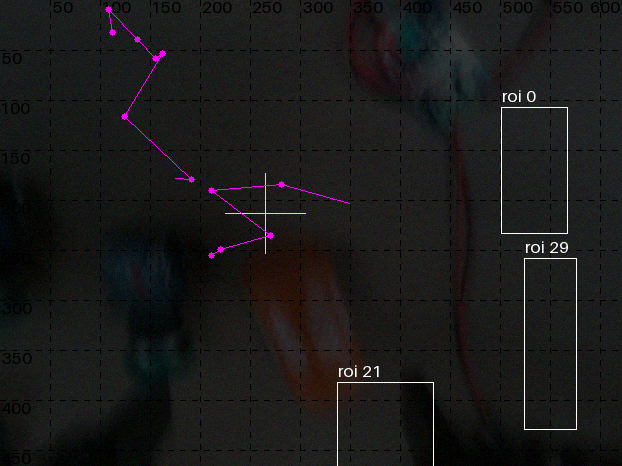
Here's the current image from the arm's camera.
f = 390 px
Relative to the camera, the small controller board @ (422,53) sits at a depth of 172 millimetres.
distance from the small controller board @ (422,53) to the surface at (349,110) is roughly 41 millimetres
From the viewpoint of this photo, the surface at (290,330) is 190 millimetres away.
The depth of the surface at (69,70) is 185 millimetres.
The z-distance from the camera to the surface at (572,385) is 250 millimetres.
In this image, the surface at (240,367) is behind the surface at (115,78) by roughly 63 millimetres.
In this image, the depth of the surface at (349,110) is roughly 190 millimetres.
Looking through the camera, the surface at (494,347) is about 240 millimetres away.
